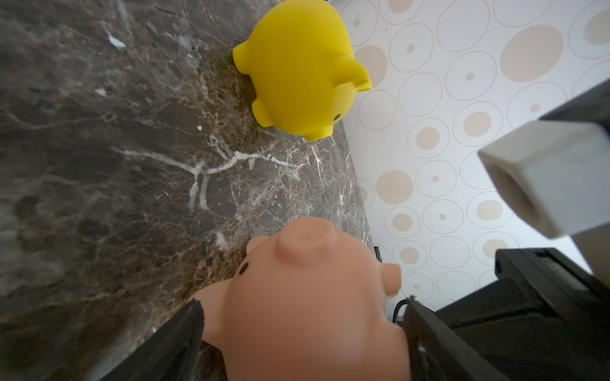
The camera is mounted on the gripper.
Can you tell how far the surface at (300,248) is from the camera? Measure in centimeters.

about 10.1 cm

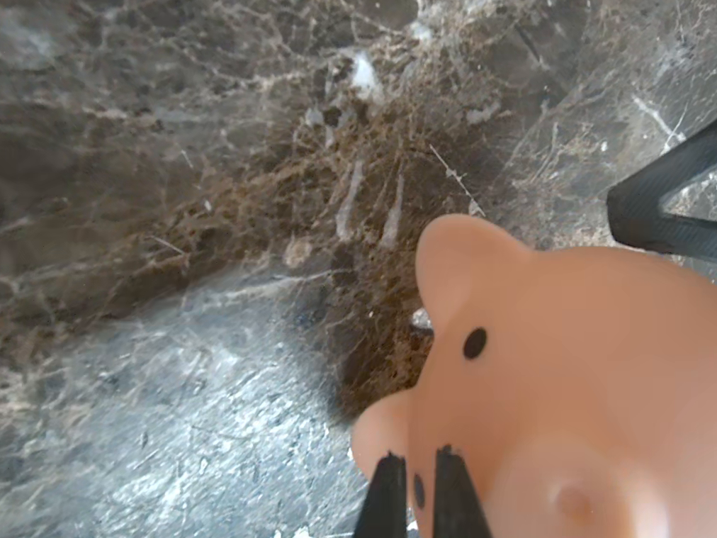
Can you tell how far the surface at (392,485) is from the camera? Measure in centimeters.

about 8.7 cm

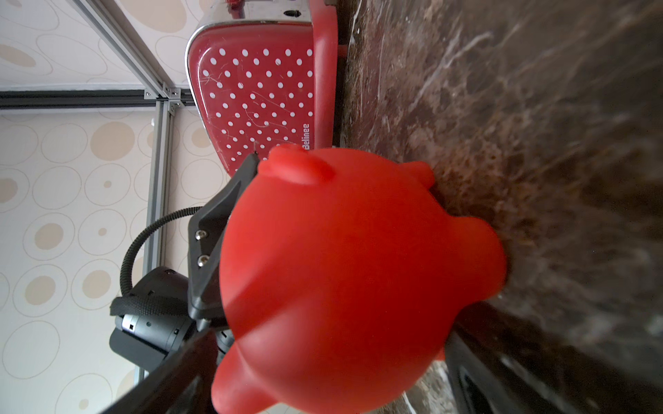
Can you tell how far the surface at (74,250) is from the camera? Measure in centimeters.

about 54.1 cm

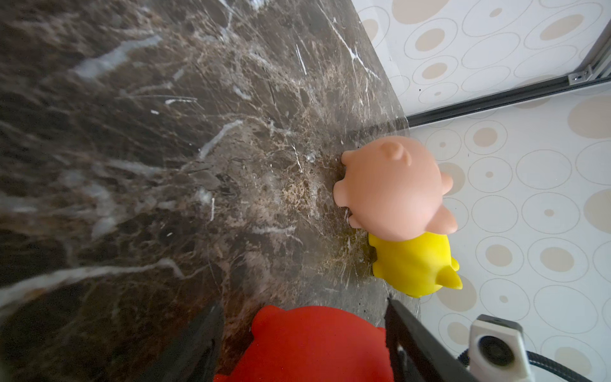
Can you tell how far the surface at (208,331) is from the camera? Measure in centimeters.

about 8.1 cm

